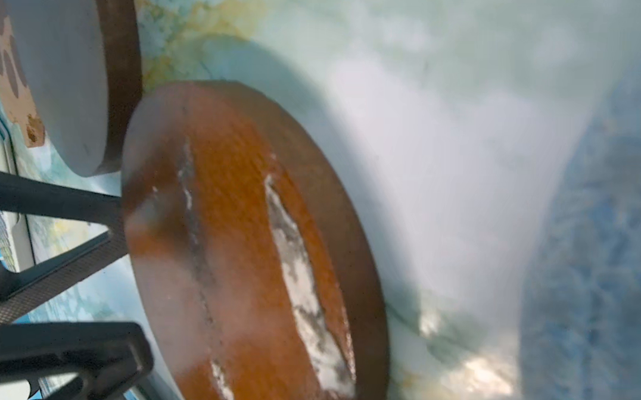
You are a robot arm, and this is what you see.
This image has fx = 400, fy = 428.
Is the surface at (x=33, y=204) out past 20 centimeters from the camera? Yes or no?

No

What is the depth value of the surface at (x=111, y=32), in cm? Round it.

12

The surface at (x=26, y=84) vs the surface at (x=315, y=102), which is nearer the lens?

surface at (x=315, y=102)

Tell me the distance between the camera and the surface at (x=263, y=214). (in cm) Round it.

8

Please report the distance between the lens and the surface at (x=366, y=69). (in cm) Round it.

7

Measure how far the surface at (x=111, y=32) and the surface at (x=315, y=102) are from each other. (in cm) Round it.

8

